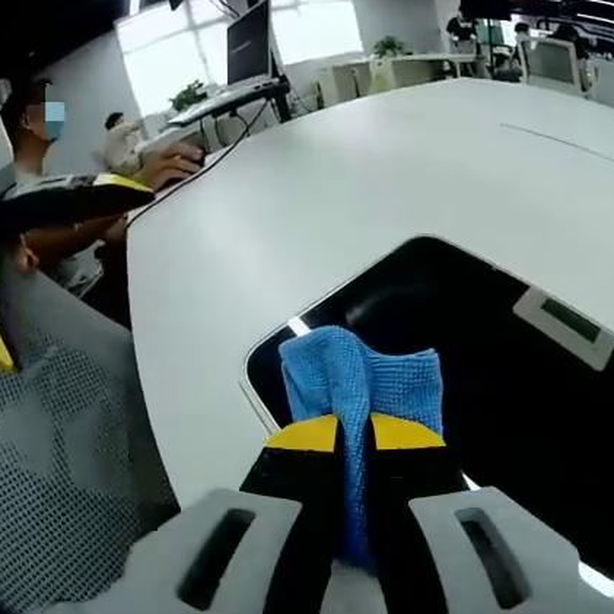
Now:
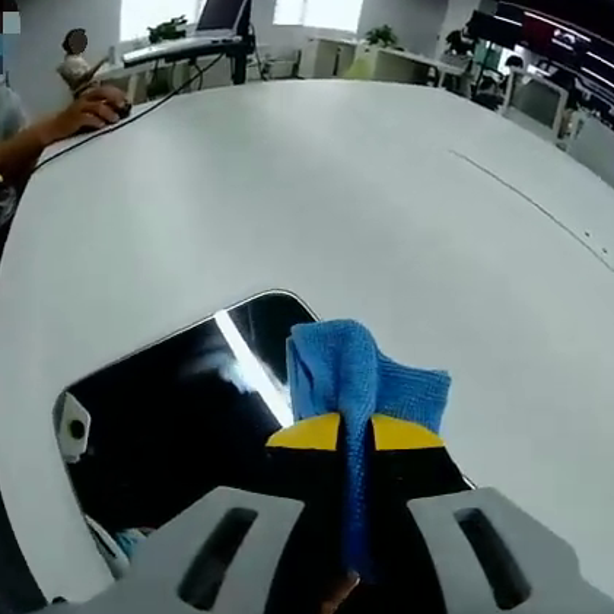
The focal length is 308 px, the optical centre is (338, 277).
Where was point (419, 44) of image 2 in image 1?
[424, 43]
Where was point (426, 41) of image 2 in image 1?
[430, 38]
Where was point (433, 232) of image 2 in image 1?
[510, 183]
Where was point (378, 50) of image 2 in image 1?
[390, 60]
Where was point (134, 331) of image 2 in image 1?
[303, 297]
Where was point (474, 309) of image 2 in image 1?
[562, 225]
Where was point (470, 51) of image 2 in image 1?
[473, 34]
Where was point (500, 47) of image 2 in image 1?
[498, 21]
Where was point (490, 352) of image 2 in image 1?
[584, 250]
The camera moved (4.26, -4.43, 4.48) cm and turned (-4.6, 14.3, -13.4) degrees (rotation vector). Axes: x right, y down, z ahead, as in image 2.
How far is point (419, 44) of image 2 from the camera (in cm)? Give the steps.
Match in image 1: (424, 43)
Lens distortion: too large to triangulate
Depth: about 450.1 cm
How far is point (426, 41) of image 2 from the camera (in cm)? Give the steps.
Match in image 1: (430, 38)
Lens distortion: too large to triangulate
Depth: about 451.5 cm
